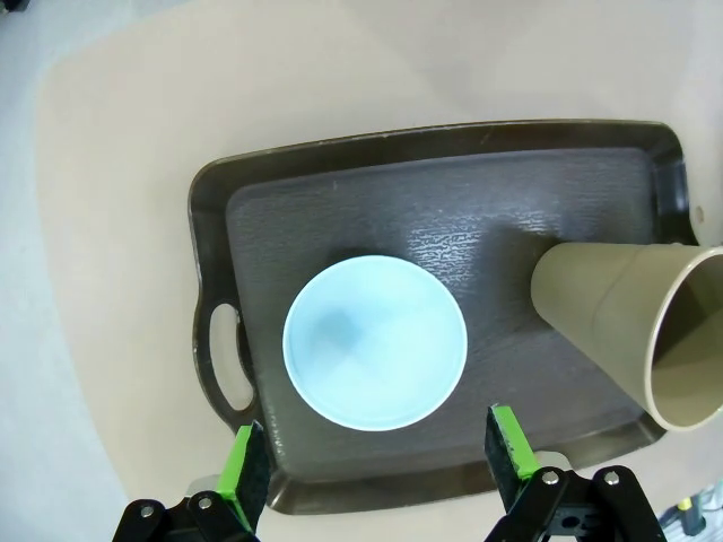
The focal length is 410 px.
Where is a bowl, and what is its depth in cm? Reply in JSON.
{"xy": [375, 342], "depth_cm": 28.4}
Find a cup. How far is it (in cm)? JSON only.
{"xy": [623, 329], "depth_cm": 15.8}
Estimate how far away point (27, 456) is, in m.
0.346
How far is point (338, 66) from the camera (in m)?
0.274
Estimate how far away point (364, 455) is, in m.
0.322
